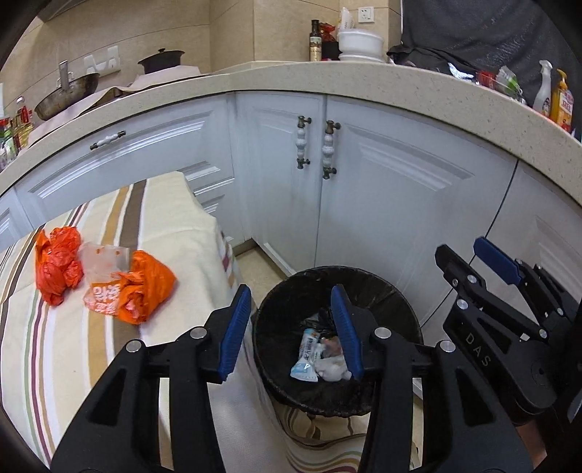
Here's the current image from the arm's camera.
What distance is there between pixel x=367, y=337 and pixel x=275, y=221?
A) 99.8 cm
B) 66.6 cm
C) 149.7 cm
B) 66.6 cm
Camera-to-pixel x=407, y=316 range?
A) 33.0 cm
B) 17.9 cm
A) 33.0 cm
How far does pixel x=411, y=154 sit from pixel x=237, y=193?
A) 67.3 cm
B) 44.0 cm
A) 67.3 cm
